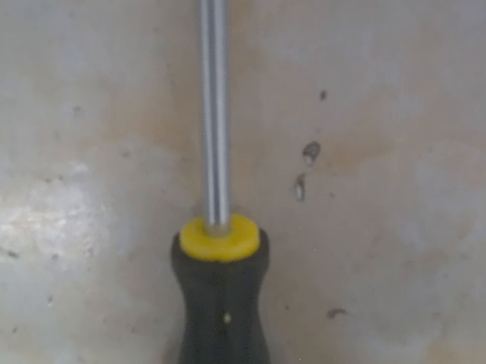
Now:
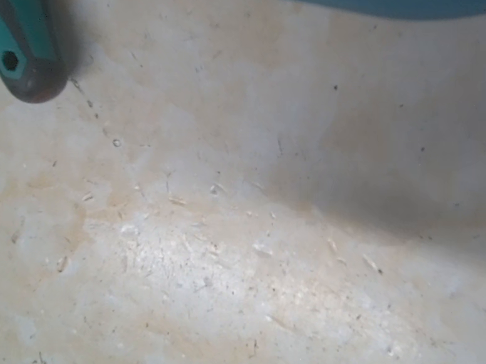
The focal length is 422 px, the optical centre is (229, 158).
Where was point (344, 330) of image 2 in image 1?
out of view
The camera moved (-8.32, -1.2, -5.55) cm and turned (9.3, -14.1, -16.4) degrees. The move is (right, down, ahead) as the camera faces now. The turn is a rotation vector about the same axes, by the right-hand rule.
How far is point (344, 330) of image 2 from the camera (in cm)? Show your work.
Match in image 1: out of view, so can't triangulate
Estimated depth ≈ 15.5 cm
